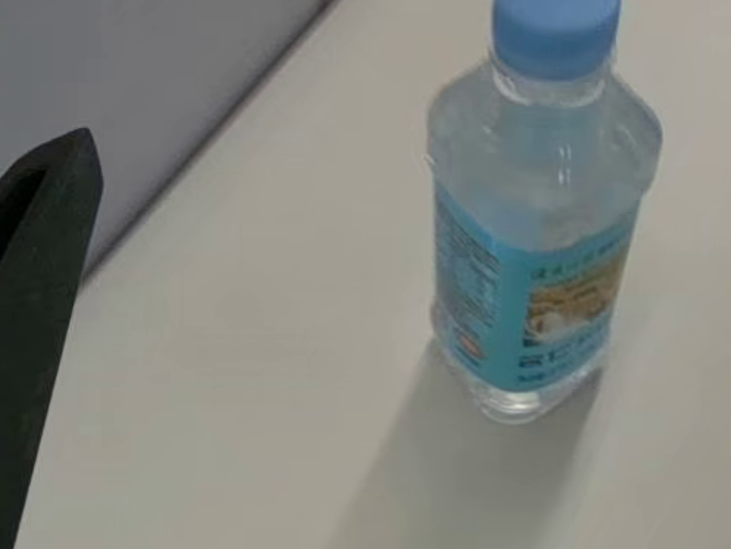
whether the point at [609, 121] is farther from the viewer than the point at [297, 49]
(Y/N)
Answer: N
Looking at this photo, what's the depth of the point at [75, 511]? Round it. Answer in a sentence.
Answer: It's 14 inches away.
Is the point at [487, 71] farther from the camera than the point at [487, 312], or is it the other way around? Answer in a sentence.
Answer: My answer is the point at [487, 312].
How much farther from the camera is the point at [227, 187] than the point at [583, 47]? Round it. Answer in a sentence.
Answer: My estimate is 9 inches.
